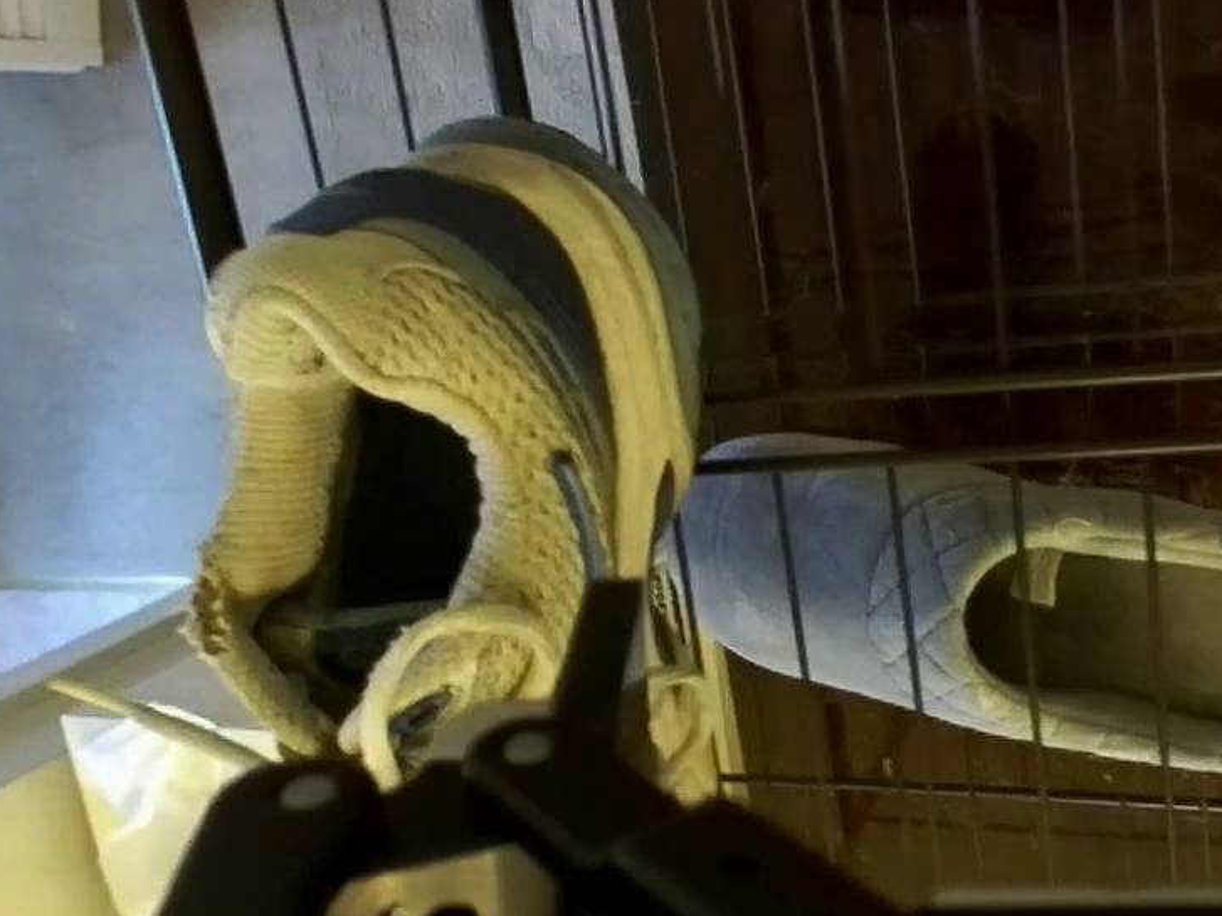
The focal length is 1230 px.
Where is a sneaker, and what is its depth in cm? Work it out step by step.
Pixel: (918, 594)
Edges: (976, 730), (1012, 506)
Size in the image = √((1012 − 976)² + (730 − 506)²) = 227 px
Actual size ≈ 7.8 cm
Distance = focal length × actual size ÷ size in the image = 1230 × 7.8 ÷ 227 = 42.3 cm
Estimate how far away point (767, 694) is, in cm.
71.4
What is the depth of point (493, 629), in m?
0.24
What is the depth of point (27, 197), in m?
1.93
